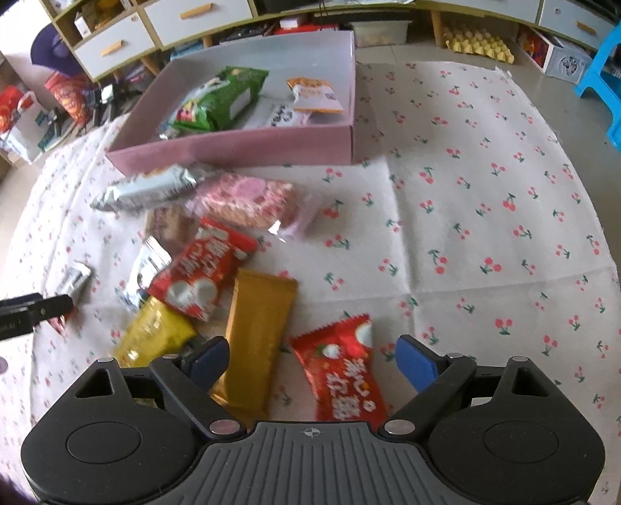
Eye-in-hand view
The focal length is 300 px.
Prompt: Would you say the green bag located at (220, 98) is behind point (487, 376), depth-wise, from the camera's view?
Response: Yes.

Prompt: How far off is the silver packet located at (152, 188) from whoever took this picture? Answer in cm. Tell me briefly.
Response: Around 23.1 cm.

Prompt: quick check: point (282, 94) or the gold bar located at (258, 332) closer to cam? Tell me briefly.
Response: Closer: the gold bar located at (258, 332)

